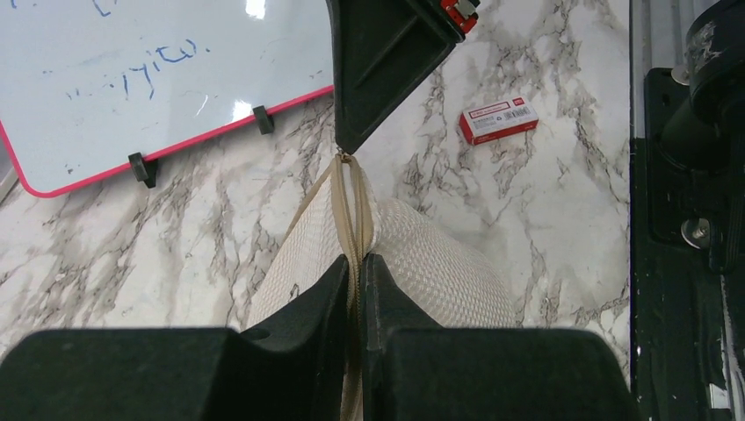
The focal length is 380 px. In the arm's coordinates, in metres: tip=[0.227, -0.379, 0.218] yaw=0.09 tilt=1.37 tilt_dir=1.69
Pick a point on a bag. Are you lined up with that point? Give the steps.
Bag: pixel (355, 225)
Where the gripper would land, going straight down: (405, 346)
Gap right in the picture ≈ -0.001 m
Gap up in the picture ≈ 0.014 m
Picture right, in the arm's axes = (cos(yaw), sin(yaw)) = (cos(0.09), sin(0.09)) = (0.996, 0.090)
Picture up, in the arm's axes = (-sin(yaw), cos(yaw)) = (-0.090, 0.996)
Move = gap right × picture right + gap up × picture up = -0.001 × (0.996, 0.090) + 0.014 × (-0.090, 0.996) = (-0.002, 0.014) m
Goal = tip + move = (0.227, -0.379) + (-0.002, 0.014) = (0.225, -0.365) m
Length of the move = √((-0.002)² + 0.014²) = 0.014 m
Lined up (within 0.02 m)? 0.014 < 0.02, so yes
